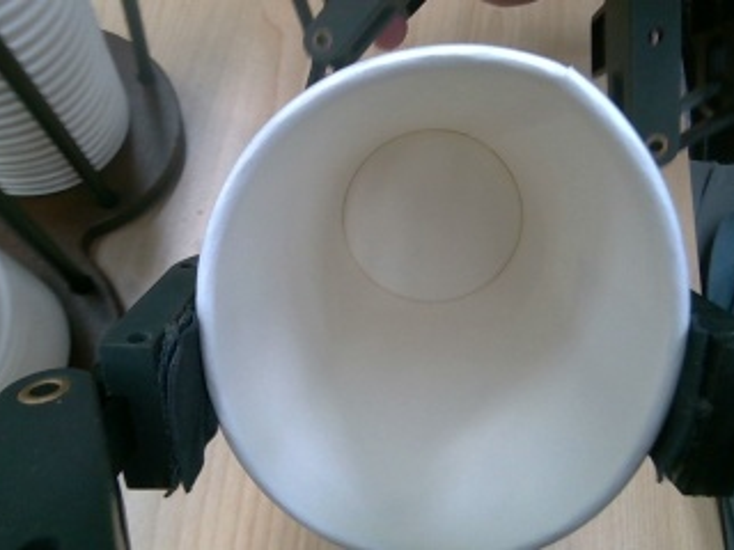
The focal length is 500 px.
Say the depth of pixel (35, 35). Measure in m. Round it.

About 0.14 meters

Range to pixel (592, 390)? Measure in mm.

About 82 millimeters

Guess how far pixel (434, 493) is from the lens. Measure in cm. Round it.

About 9 centimeters

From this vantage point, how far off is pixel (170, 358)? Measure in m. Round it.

About 0.07 meters

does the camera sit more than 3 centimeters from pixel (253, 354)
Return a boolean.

True

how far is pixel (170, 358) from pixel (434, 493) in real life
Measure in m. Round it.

About 0.05 meters

